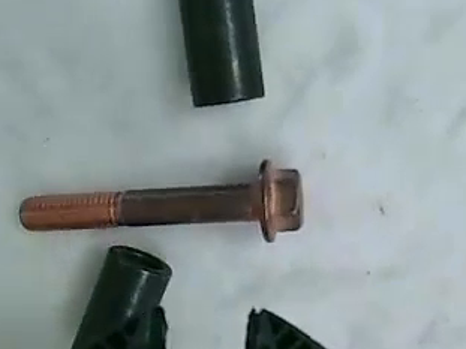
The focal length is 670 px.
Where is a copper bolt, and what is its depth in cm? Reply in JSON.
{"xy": [161, 202], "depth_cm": 17.3}
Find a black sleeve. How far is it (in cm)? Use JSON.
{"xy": [126, 289], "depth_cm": 17.2}
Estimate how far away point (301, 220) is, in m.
0.170
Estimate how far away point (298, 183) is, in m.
0.168
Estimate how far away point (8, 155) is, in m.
0.186
